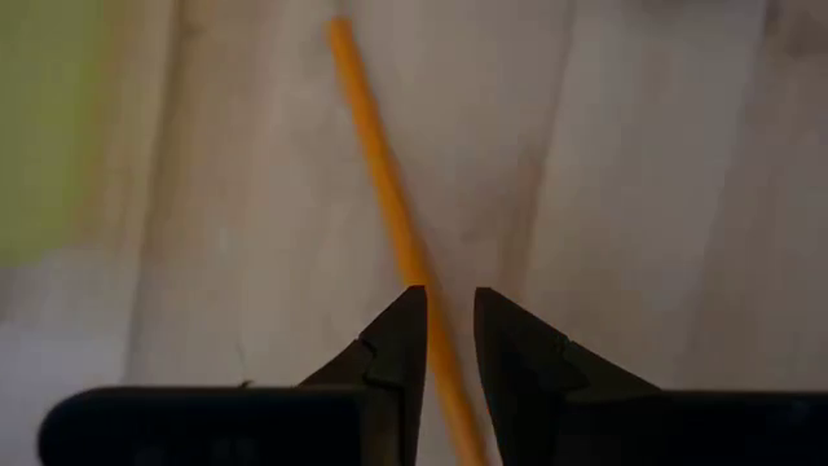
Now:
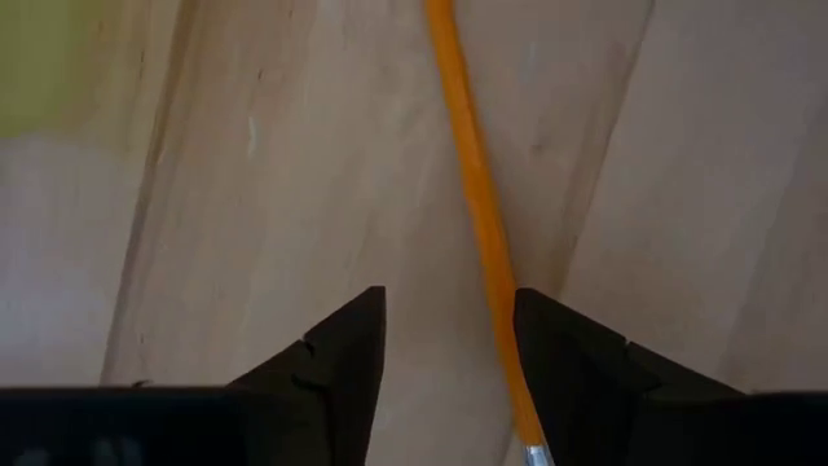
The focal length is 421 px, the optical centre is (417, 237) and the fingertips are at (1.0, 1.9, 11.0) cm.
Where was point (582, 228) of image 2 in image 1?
[522, 287]
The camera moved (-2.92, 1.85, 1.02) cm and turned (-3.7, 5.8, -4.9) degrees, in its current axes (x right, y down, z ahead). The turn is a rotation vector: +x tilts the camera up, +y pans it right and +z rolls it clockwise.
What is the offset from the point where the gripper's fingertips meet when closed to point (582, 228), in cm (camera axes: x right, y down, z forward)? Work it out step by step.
Same point in image 1: (522, 287)
Lens distortion: small
Corrected for the turn = (522, 287) rotated by (3.7, -5.8, 4.9) degrees = (474, 266)
Parallax in x = 474 − 582 = -108 px
Pixels from centre = 474 − 417 = 57 px
Depth = (focal length × move right − pixels from centre × move ahead) ÷ parallax = (421 × (-2.92) − 57 × 1.02) ÷ (-108) = (-1229.32 − 58.14) ÷ (-108) = -1287.46 ÷ (-108) = 11.9 cm
Right of the camera = (x − centre x) × depth ÷ focal length = (582 − 417) × 11.9 ÷ 421 = 4.7 cm
Down from the camera = (y − centre y) × depth ÷ focal length = (228 − 237) × 11.9 ÷ 421 = -0.3 cm
Offset = (right, down, depth) − fingertips = (4.7, -0.3, 11.9) − (1.0, 1.9, 11.0) = (3.7, -2.2, 0.9) cm
Is that point where the fingertips would close? no
